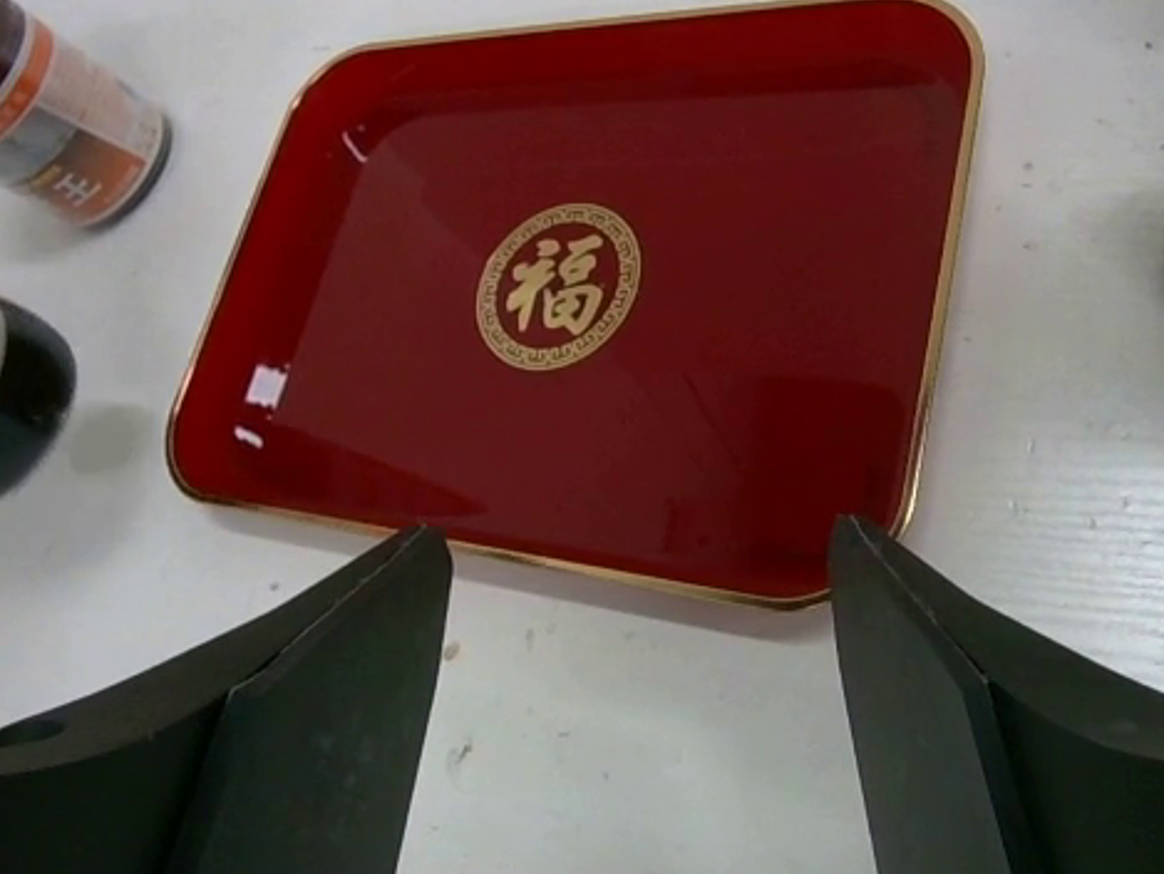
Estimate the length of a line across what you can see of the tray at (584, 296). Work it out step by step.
Real span ≈ 16.4 cm
Edge pixels: (524, 560), (618, 22)
Span in the image = sqrt((618 - 524)^2 + (560 - 22)^2) = 546 px
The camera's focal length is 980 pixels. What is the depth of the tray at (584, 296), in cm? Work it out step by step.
Depth = focal length * real span / span in the image = 980 * 16.4 / 546 = 29.4 cm
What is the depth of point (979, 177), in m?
0.255
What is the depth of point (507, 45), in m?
0.316
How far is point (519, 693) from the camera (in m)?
0.254
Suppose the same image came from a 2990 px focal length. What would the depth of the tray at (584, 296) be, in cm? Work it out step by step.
Depth = focal length * real span / span in the image = 2990 * 16.4 / 546 = 89.8 cm
